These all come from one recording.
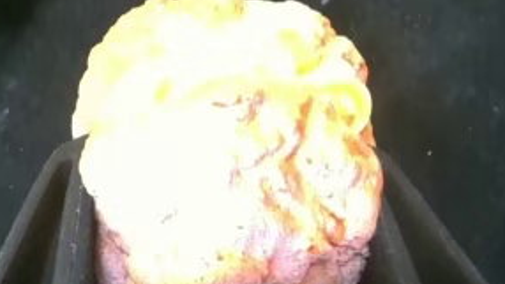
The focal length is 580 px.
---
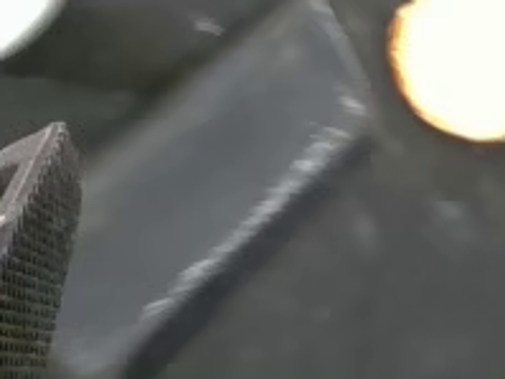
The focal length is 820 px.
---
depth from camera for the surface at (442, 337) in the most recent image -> 35.2 cm
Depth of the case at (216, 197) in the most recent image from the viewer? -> 30.5 cm
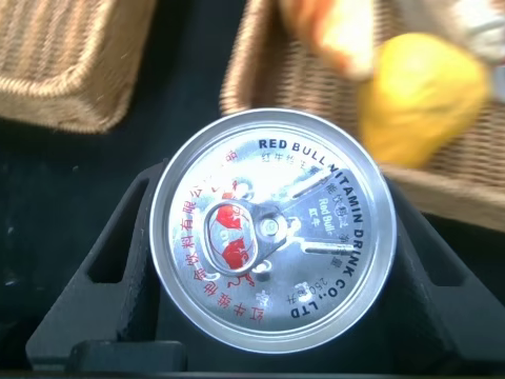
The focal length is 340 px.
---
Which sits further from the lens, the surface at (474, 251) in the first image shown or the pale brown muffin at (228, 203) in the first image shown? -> The surface at (474, 251) in the first image shown
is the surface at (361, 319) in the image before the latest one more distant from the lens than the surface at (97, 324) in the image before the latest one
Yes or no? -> Yes
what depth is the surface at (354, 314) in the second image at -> 34.2 cm
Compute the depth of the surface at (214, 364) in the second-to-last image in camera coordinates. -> 31.6 cm
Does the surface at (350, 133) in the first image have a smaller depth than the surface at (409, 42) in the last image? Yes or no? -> Yes
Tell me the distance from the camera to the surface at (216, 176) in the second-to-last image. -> 30.6 cm
